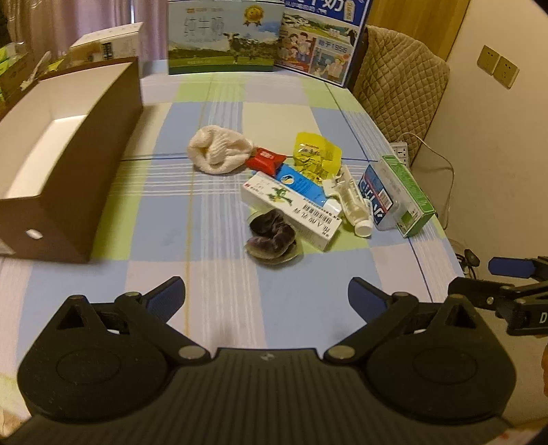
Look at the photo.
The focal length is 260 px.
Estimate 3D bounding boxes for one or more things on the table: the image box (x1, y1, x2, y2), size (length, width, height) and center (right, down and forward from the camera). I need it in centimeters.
1. dark brown scrunchie: [246, 209, 296, 259]; [5.0, 4.7, 3.8]; [-0.4, 2.0, 27.6] cm
2. white squeeze tube: [322, 165, 374, 237]; [8.6, 3.4, 5.1]; [9.4, -1.9, 31.5] cm
3. red snack packet: [245, 147, 287, 177]; [4.9, 4.2, 3.2]; [-1.2, -8.1, 35.1] cm

